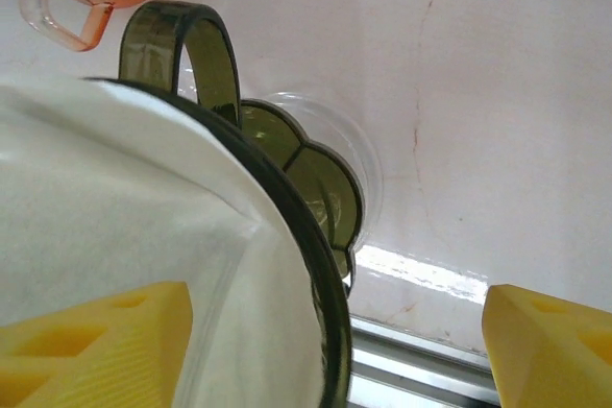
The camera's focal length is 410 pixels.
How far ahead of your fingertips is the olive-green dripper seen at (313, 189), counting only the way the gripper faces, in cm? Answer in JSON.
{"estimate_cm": 5.9}
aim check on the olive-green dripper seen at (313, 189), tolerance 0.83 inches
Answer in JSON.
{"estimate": true}
